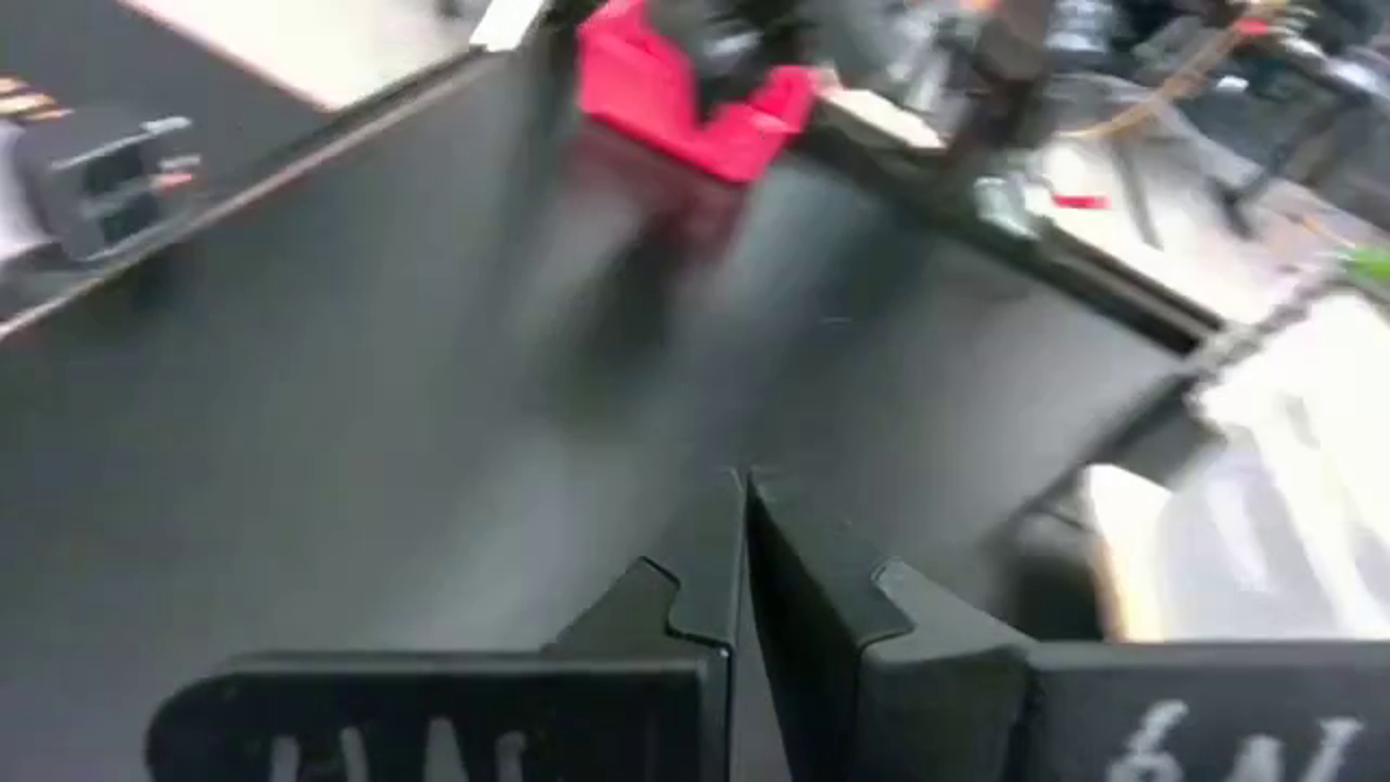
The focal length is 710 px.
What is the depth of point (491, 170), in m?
0.425
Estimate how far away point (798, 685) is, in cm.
8.1
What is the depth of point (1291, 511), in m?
0.271
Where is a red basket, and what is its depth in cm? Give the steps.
Location: (635, 72)
Edge pixels: (580, 48), (793, 135)
Size in pixels = √((793 - 580)² + (135 - 48)²) = 230 px
Actual size ≈ 15.5 cm
Distance = focal length · actual size / size in pixels = 710 · 15.5 / 230 = 47.8 cm
